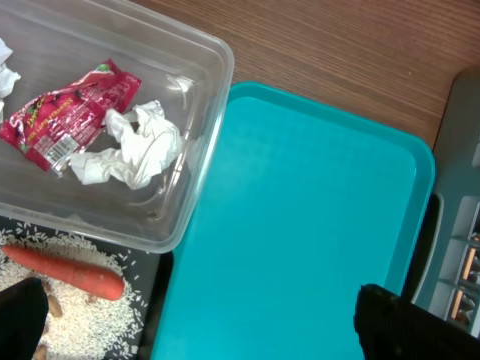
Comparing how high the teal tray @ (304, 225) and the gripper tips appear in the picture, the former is higher.
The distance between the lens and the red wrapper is 0.32m.
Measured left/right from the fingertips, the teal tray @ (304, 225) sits 0.13m right.
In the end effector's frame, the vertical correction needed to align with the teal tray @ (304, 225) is 0.15m down.
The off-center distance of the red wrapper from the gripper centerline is 0.15m left.
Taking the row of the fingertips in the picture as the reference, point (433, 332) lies below it.
